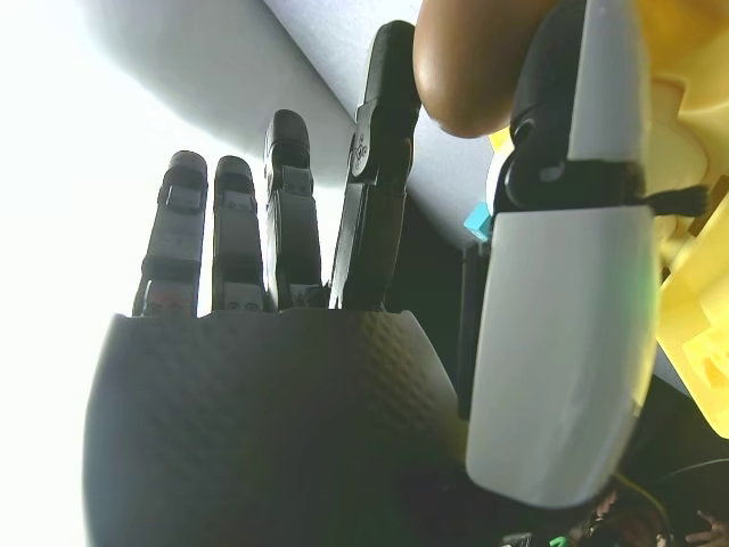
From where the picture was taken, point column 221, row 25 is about 11.5 inches away.
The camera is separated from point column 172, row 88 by 11.6 inches.
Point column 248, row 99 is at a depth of 13.5 inches.
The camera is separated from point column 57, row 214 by 11.7 inches.
